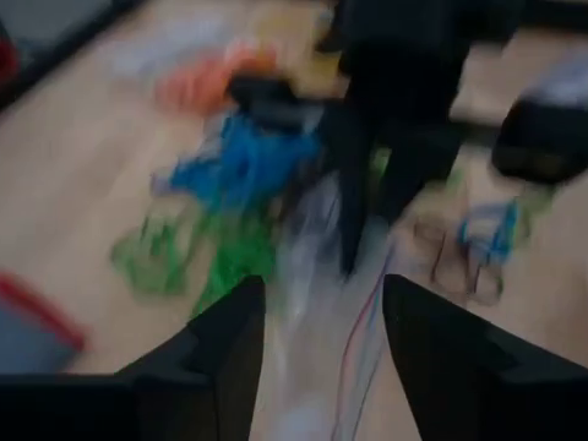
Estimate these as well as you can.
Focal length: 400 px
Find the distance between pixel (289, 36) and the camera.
Approximately 51.9 centimetres.
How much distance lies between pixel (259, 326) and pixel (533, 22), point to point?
My estimate is 63.1 centimetres.
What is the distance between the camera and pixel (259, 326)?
9.2 centimetres.
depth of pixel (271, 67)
It's roughly 45.5 centimetres from the lens.
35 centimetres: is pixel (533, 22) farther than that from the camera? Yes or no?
Yes
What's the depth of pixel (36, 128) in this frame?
Estimated at 39.6 centimetres.
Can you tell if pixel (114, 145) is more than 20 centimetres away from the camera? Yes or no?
Yes
